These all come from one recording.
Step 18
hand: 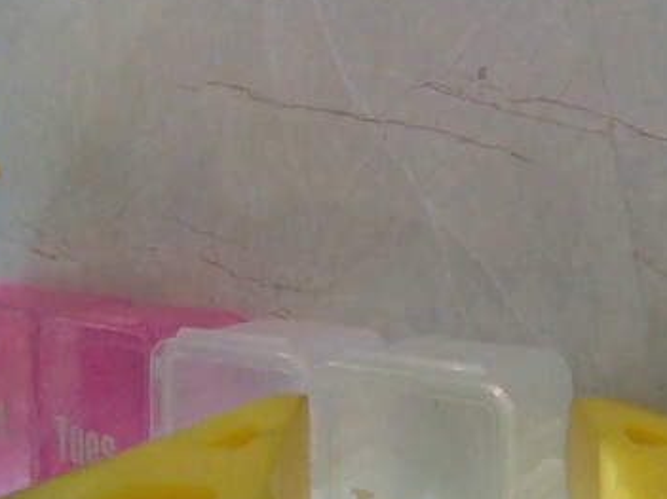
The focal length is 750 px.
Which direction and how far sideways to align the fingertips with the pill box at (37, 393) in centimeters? Left: 6.6 cm
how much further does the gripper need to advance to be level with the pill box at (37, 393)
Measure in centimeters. 2.5 cm
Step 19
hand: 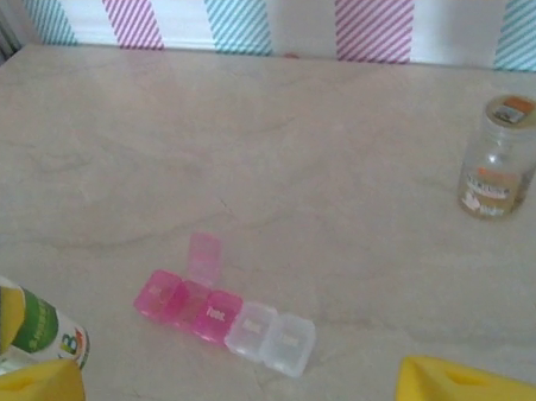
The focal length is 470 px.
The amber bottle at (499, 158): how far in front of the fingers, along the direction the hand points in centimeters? 25.3 cm
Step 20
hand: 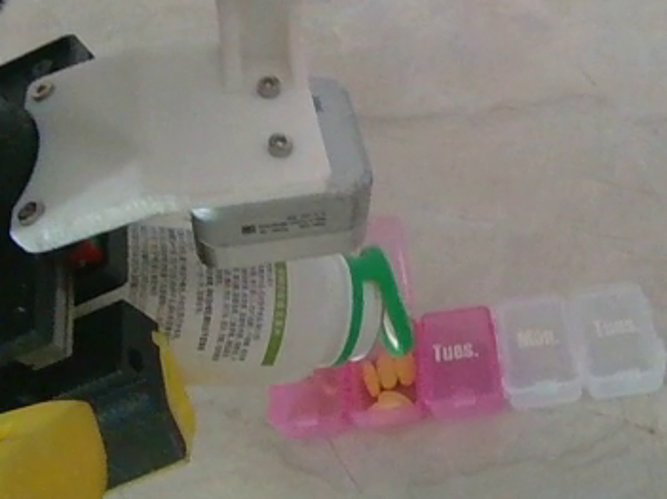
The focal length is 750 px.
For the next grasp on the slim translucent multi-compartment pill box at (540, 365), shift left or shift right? Right
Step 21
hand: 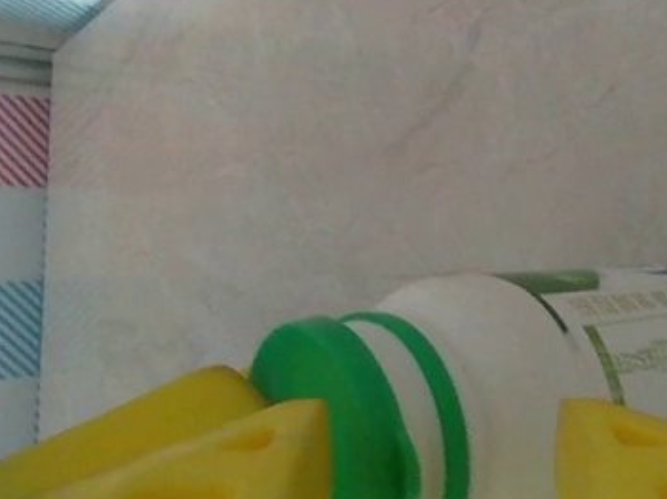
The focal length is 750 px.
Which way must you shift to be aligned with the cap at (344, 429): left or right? Left
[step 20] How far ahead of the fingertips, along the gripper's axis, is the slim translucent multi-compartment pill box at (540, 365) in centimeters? 14.9 cm
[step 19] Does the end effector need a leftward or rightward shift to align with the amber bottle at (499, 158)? Right
